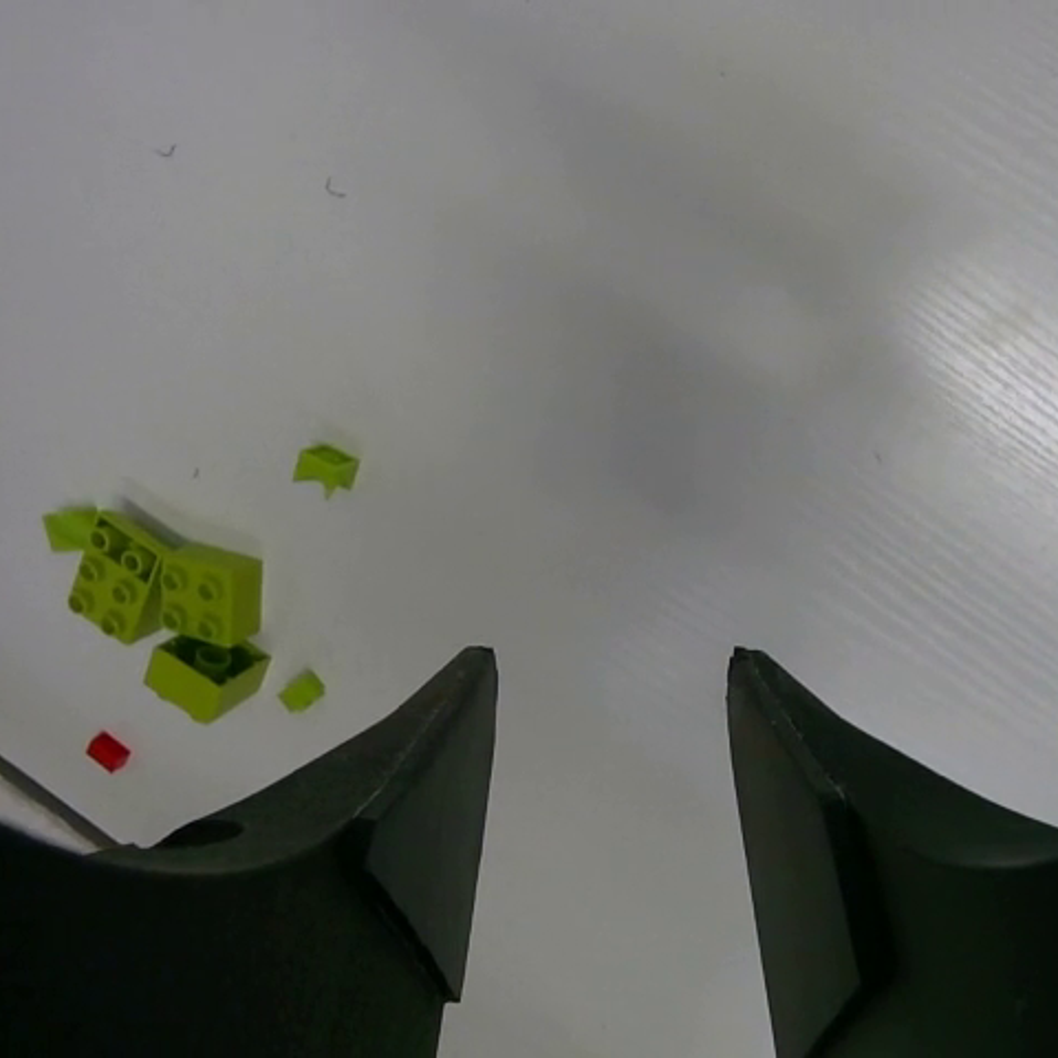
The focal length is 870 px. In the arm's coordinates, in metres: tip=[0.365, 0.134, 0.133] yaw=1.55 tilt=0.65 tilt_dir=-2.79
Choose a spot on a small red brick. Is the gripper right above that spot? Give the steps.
Small red brick: pixel (109, 750)
Where the gripper would land: (731, 493)
Error right in the image: about -0.273 m
Error up in the image: about -0.129 m
Image right, in the arm's axes = (cos(yaw), sin(yaw)) = (cos(1.55), sin(1.55)) = (0.021, 1.000)
Image up, in the arm's axes = (-sin(yaw), cos(yaw)) = (-1.000, 0.021)
Move = error right * image right + error up * image up = -0.273 * (0.021, 1.000) + (-0.129) * (-1.000, 0.021) = (0.123, -0.276) m
Goal = tip + move = (0.365, 0.134) + (0.123, -0.276) = (0.488, -0.142) m
Distance to move = sqrt(0.123^2 + (-0.276)^2) = 0.302 m
Lined up (within 0.02 m)? 0.302 >= 0.02, so no
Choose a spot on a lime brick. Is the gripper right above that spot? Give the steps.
Lime brick: pixel (201, 677)
Where the gripper would land: (731, 493)
Error right in the image: about -0.195 m
Error up in the image: about -0.075 m
Image right, in the arm's axes = (cos(yaw), sin(yaw)) = (cos(1.55), sin(1.55)) = (0.021, 1.000)
Image up, in the arm's axes = (-sin(yaw), cos(yaw)) = (-1.000, 0.021)
Move = error right * image right + error up * image up = -0.195 * (0.021, 1.000) + (-0.075) * (-1.000, 0.021) = (0.071, -0.197) m
Goal = tip + move = (0.365, 0.134) + (0.071, -0.197) = (0.436, -0.063) m
Distance to move = sqrt(0.071^2 + (-0.197)^2) = 0.209 m
Lined up (within 0.02 m)? 0.209 >= 0.02, so no
